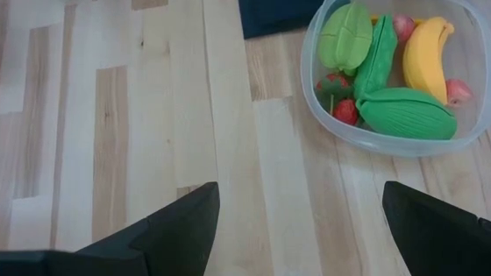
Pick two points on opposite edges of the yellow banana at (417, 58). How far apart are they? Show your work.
Real size ≈ 3.5 cm
Edges: (402, 57), (441, 60)
Size in pixels = √((441 − 402)² + (60 − 57)²) = 39 px
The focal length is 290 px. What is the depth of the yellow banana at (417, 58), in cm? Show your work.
Depth = focal length × real size ÷ size in pixels = 290 × 3.5 ÷ 39 = 26.0 cm
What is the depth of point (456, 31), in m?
0.313
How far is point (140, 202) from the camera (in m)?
0.290
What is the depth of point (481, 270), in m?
0.061
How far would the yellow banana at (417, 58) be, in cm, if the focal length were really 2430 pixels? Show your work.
Depth = focal length × real size ÷ size in pixels = 2430 × 3.5 ÷ 39 = 218.1 cm
